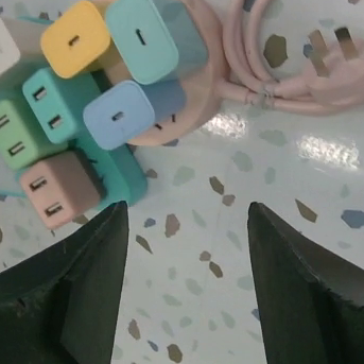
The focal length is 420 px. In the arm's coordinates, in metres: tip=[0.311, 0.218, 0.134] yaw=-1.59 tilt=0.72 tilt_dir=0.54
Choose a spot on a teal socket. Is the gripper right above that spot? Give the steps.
Teal socket: pixel (120, 180)
Where the gripper would land: (274, 139)
Error right in the picture: about -0.095 m
Error up in the picture: about -0.032 m
Picture right, in the arm's axes = (cos(yaw), sin(yaw)) = (cos(-1.59), sin(-1.59)) = (-0.019, -1.000)
Picture up, in the arm's axes = (-sin(yaw), cos(yaw)) = (1.000, -0.019)
Move = error right * picture right + error up * picture up = -0.095 * (-0.019, -1.000) + (-0.032) * (1.000, -0.019) = (-0.030, 0.096) m
New position = tip + move = (0.311, 0.218) + (-0.030, 0.096) = (0.281, 0.314) m
Length of the move = sqrt((-0.030)^2 + 0.096^2) = 0.101 m
Lined up (within 0.02 m)? 0.101 >= 0.02, so no
